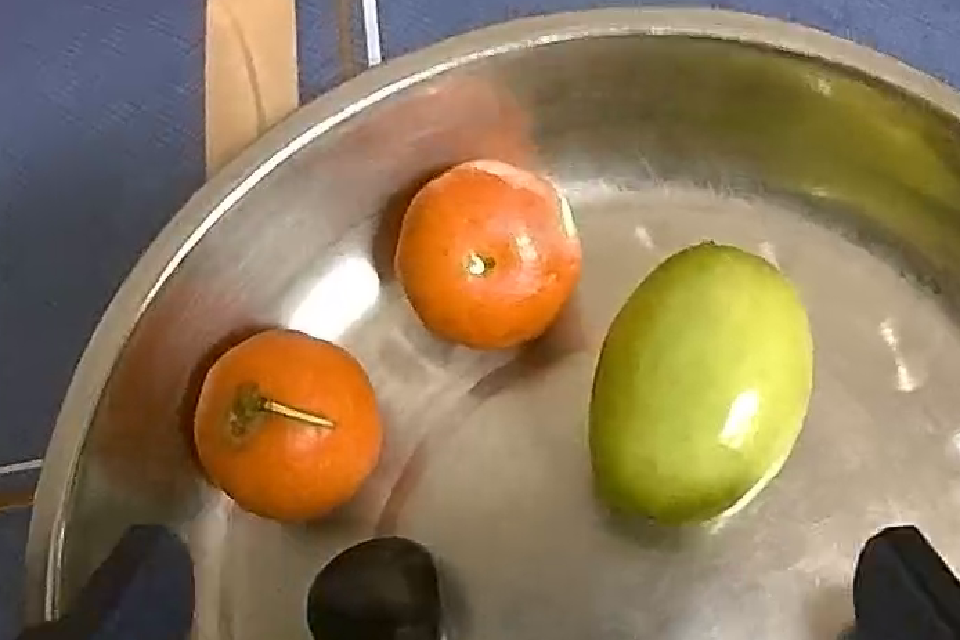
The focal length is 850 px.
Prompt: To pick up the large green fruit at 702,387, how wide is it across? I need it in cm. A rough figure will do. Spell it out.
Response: Four centimetres

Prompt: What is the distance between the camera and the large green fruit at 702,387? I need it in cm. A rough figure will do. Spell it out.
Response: Fourteen centimetres

